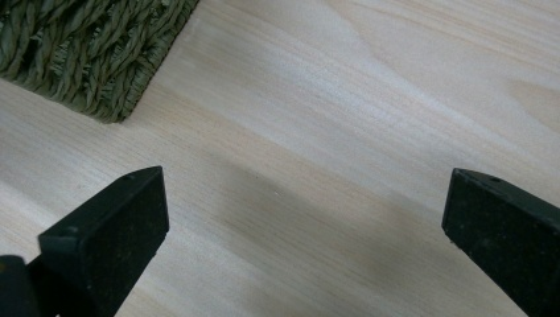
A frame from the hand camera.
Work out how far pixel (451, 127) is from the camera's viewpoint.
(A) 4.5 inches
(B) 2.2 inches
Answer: A
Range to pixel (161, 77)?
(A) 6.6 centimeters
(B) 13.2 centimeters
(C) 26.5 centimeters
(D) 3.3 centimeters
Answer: B
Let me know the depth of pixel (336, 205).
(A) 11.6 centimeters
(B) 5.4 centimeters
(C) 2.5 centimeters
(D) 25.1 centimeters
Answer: A
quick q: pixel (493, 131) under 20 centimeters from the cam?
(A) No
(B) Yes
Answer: B
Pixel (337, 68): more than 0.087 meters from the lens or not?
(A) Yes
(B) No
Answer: A
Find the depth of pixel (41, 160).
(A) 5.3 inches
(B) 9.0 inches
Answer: A
